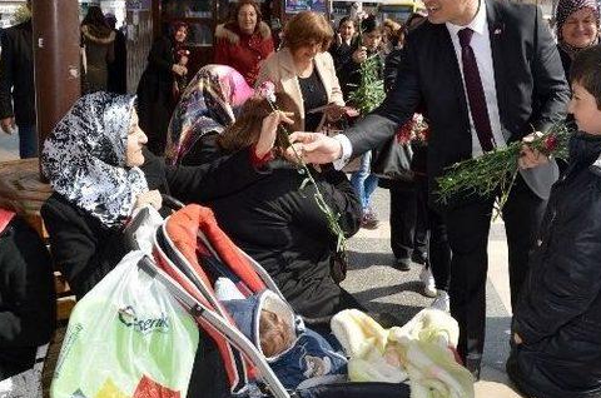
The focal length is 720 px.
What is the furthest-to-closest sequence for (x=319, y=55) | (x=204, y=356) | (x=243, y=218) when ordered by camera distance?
(x=319, y=55) > (x=243, y=218) > (x=204, y=356)

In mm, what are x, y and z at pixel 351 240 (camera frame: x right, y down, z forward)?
(408, 337, 5777)

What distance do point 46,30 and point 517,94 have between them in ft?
7.01

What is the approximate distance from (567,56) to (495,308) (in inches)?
65.5

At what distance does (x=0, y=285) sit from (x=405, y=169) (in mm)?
3135

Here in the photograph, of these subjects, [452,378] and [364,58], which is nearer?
[452,378]

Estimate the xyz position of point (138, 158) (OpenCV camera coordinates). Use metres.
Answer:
(-0.60, -0.15, 2.63)

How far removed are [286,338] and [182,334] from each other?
49cm

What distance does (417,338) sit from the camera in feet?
8.38

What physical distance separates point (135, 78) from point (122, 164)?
30.2 ft

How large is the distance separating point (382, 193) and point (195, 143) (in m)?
4.24

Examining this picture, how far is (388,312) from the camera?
443 centimetres

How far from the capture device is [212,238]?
263 centimetres

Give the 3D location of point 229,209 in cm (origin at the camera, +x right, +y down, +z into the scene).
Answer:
(-30, 4, 300)

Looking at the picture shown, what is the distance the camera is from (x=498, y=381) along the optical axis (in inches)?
140

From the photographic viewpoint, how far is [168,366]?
211 centimetres

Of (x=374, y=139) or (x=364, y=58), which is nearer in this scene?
(x=374, y=139)

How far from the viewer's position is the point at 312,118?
5289 millimetres

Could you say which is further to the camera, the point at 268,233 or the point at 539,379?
the point at 268,233

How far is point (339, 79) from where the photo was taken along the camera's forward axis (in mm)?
6501

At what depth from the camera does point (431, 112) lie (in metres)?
3.29

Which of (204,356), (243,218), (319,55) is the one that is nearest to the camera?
(204,356)

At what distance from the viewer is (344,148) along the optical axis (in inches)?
123
